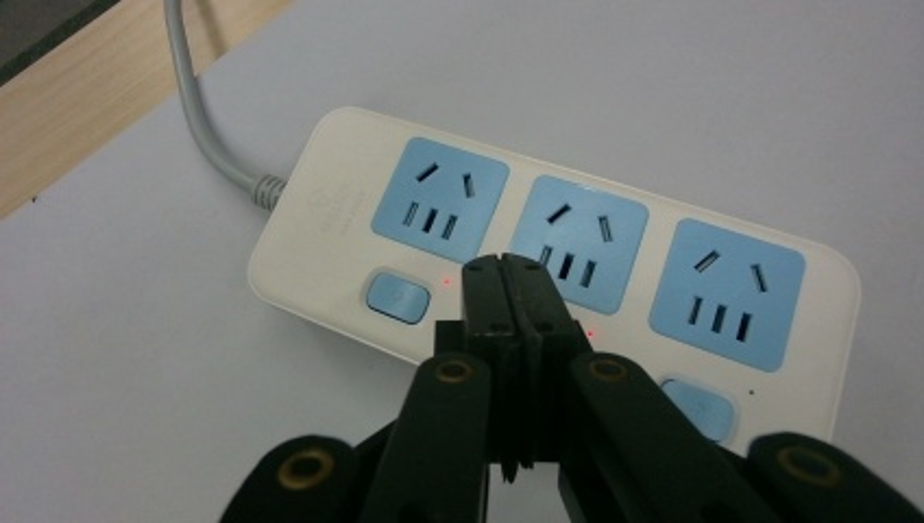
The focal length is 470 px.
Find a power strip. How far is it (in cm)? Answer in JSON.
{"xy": [704, 295], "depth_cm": 12.8}
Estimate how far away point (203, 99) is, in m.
0.204
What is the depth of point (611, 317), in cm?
12.9
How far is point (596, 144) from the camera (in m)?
0.178
